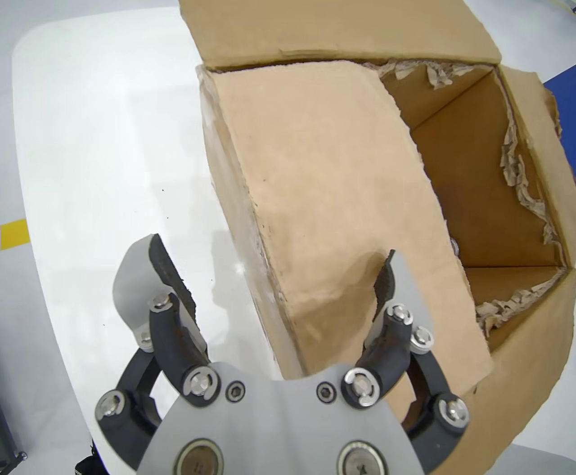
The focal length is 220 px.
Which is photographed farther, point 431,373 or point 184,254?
point 184,254

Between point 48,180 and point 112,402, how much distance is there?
28.3 centimetres

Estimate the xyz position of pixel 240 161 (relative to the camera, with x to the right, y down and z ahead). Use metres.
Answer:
(-0.020, -0.041, 0.108)

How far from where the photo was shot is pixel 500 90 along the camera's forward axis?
0.649ft

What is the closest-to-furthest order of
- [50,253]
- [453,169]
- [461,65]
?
[461,65] < [50,253] < [453,169]

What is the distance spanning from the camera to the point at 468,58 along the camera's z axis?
179 mm

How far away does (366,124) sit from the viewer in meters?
0.136

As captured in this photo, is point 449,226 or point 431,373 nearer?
point 431,373

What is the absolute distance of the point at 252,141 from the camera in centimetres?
11.1

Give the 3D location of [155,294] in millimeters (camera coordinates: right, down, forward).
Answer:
(-47, 19, 80)

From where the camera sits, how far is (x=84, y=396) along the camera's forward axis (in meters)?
0.203

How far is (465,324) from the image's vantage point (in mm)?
128

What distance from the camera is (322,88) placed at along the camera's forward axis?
0.130 m

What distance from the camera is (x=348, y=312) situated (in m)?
0.117

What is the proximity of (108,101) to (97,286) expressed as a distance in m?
0.220

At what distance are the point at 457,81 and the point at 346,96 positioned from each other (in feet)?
0.563

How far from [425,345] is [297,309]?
5.5 cm

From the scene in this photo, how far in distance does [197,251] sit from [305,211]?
6.86 inches

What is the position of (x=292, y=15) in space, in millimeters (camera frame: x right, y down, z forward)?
(8, -146, 128)

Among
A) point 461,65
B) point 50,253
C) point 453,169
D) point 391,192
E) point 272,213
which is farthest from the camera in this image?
point 453,169

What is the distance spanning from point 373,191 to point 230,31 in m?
0.125

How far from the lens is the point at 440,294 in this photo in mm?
128

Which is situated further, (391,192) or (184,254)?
(184,254)
